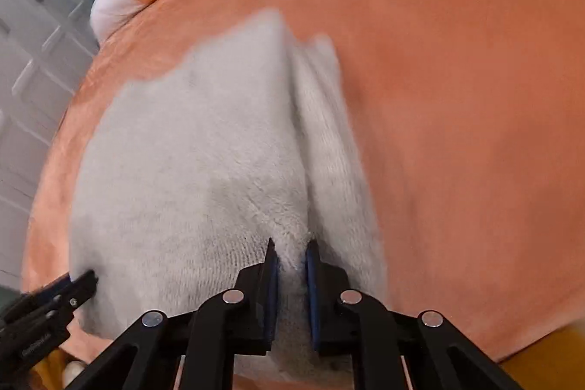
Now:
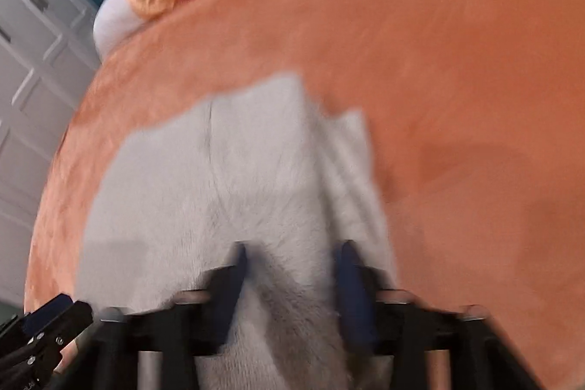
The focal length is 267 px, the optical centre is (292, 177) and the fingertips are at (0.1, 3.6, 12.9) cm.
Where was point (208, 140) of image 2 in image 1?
[195, 79]
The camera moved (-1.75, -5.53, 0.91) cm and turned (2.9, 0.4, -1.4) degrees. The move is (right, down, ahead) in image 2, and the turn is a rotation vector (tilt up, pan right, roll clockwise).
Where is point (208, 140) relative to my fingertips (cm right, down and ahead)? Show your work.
Match in image 1: (195, 79)
Lens distortion: too large to triangulate
Depth ~ 19.6 cm
Right of the camera ~ -6.4 cm
Down from the camera ~ -2.8 cm
Offset = (right, down, depth) - fingertips = (-6.4, -2.8, 19.6) - (0.1, 3.6, 12.9) = (-6.5, -6.4, 6.7) cm
Would closing now pinch that exact spot? no
